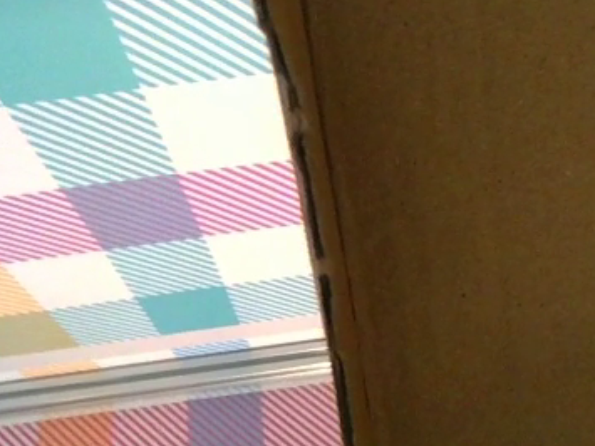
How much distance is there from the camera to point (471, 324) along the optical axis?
139 mm

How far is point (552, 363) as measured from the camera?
142mm

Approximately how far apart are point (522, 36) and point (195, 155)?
0.388 metres

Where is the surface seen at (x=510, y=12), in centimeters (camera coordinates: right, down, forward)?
(4.0, -3.9, 12.2)

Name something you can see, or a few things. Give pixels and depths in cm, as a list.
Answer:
- plaid wall (51,104): 44.4 cm

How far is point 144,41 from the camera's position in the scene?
1.337 ft

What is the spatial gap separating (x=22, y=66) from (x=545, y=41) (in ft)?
1.201

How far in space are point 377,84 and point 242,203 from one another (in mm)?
424

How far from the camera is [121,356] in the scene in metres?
0.760

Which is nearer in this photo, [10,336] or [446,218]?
[446,218]

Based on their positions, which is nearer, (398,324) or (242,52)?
(398,324)

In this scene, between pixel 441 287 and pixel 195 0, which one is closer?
pixel 441 287

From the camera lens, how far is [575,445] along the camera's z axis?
0.485 feet

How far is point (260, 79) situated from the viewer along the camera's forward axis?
438 mm

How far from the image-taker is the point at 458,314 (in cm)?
13.8

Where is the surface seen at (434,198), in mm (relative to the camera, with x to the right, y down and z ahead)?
(28, -5, 132)

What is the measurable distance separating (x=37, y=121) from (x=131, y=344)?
347 mm

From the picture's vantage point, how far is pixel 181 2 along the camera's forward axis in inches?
15.22
